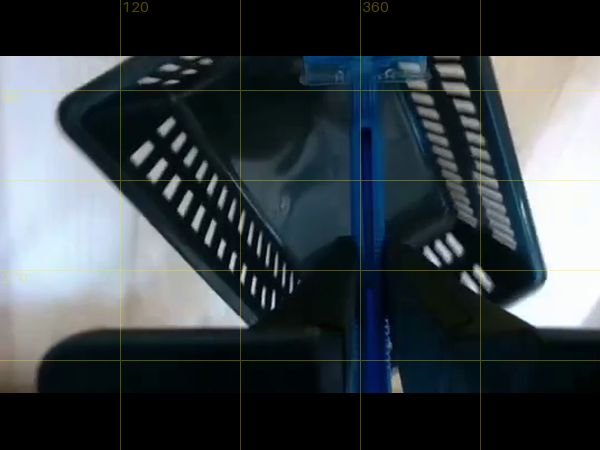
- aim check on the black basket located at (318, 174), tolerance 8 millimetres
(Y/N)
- N.
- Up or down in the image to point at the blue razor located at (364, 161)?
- Up.
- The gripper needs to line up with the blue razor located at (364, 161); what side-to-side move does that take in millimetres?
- Left: 3 millimetres.
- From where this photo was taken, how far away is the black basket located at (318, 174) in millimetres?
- 168 millimetres.
